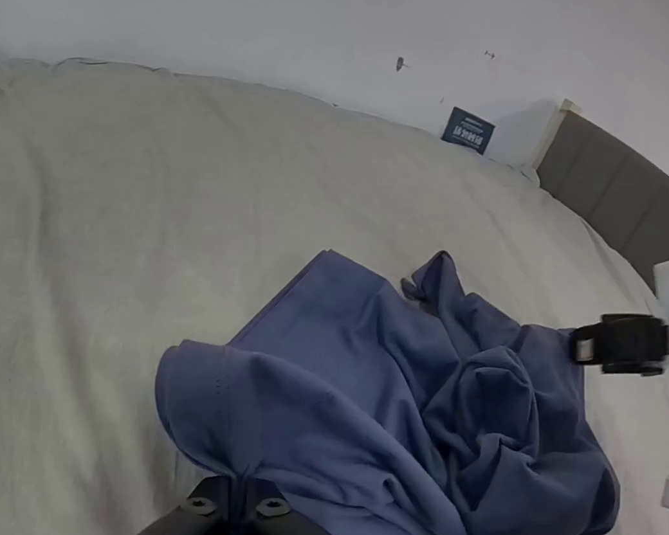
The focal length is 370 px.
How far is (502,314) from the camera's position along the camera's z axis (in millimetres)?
308

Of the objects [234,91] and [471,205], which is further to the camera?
[234,91]

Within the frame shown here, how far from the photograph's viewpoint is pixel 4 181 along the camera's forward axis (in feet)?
0.89

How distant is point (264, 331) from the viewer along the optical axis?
0.813 ft

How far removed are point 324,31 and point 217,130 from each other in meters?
0.65

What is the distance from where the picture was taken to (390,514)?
16.9cm

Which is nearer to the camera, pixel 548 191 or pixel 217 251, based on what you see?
pixel 217 251

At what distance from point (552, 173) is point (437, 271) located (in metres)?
1.05

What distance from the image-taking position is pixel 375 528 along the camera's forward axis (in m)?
0.17

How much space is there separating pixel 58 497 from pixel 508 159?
1478 mm

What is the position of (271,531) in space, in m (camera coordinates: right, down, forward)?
(-0.011, 0.059, 0.068)

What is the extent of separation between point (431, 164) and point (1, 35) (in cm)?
131.8

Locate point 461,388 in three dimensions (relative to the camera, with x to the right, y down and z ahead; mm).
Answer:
(90, 78, 235)

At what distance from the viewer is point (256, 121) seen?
613 mm

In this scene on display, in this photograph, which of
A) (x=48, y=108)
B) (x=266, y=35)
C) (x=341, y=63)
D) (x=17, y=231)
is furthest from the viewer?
(x=341, y=63)

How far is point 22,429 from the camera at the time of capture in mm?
130

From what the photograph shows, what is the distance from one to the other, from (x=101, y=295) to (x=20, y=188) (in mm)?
188

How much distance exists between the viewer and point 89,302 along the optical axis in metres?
0.21

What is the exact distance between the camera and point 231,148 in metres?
0.48

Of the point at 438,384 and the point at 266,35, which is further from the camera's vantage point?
the point at 266,35

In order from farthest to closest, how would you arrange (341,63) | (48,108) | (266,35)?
(341,63)
(266,35)
(48,108)

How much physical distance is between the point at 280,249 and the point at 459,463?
0.754 ft

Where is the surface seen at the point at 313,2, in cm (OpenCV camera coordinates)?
(-1.1, -75.0, 88.2)
